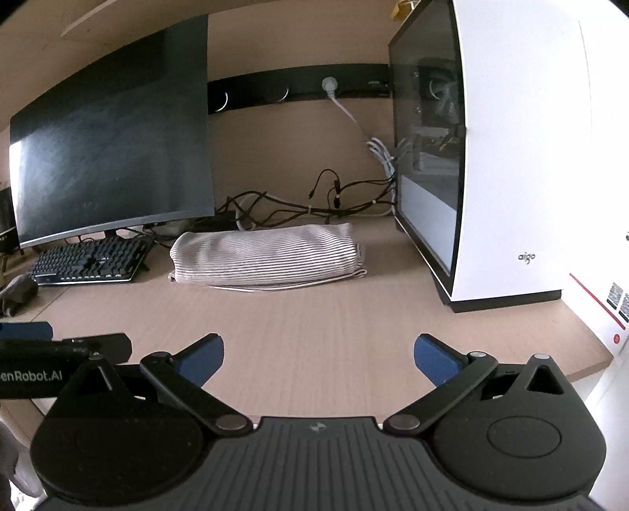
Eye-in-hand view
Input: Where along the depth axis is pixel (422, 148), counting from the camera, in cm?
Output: 40.9 cm.
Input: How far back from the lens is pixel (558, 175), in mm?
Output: 249 mm.
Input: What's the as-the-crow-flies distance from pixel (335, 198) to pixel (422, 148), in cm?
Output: 29.1 cm.
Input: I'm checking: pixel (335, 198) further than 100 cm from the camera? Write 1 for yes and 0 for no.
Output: 0
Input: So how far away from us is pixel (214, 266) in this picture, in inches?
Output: 16.5 in.
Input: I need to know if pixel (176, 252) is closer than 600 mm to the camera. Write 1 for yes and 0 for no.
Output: 1
